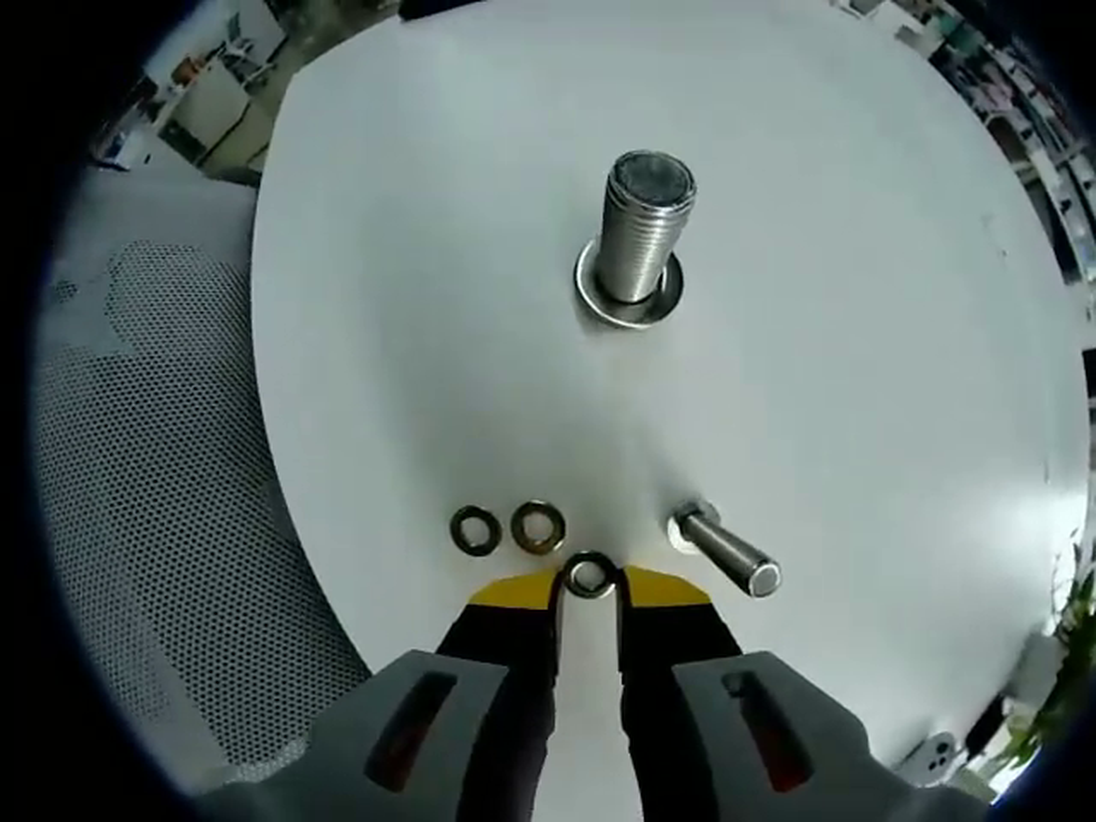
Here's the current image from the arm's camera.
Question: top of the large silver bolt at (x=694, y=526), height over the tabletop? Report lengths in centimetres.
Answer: Its top is 6.2 centimeters up.

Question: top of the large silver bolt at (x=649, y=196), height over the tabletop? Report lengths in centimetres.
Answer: Its top is 6.7 centimeters up.

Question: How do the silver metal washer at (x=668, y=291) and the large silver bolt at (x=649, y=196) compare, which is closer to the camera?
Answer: Going with the large silver bolt.

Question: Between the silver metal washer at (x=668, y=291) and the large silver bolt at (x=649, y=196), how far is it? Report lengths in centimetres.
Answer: It comes to 5.1 centimeters.

